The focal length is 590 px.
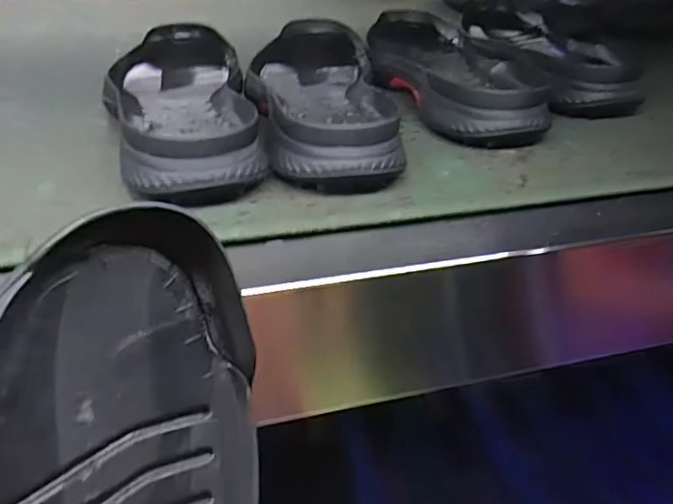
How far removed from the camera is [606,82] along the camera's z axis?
18.77 inches

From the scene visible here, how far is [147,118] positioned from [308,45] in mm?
222

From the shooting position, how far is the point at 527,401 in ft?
2.974

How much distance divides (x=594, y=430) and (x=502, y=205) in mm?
605

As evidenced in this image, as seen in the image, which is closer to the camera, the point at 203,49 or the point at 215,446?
the point at 215,446

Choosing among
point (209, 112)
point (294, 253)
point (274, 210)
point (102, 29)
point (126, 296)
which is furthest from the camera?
point (102, 29)

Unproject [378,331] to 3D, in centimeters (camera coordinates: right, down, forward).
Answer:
(5.4, 10.3, 75.5)

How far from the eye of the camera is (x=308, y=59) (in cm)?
55.8

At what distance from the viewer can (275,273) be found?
0.299m

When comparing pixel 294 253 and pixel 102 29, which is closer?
pixel 294 253

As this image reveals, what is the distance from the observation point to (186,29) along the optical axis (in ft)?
1.893

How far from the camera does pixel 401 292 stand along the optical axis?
741 millimetres

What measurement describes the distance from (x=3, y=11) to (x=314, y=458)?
678 millimetres

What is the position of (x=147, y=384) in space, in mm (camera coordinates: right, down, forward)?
(-69, 49, 216)

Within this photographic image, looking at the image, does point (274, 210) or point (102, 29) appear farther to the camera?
point (102, 29)

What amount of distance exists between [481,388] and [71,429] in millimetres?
652

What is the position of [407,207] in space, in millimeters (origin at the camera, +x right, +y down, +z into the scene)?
(44, -28, 366)

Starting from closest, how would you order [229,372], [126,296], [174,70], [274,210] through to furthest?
[126,296] → [229,372] → [274,210] → [174,70]

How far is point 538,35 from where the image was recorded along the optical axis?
665 millimetres

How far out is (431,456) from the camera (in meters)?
0.811

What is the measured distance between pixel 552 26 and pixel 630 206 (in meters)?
0.419

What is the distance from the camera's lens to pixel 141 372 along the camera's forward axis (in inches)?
8.46

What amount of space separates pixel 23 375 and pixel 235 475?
3.37 inches
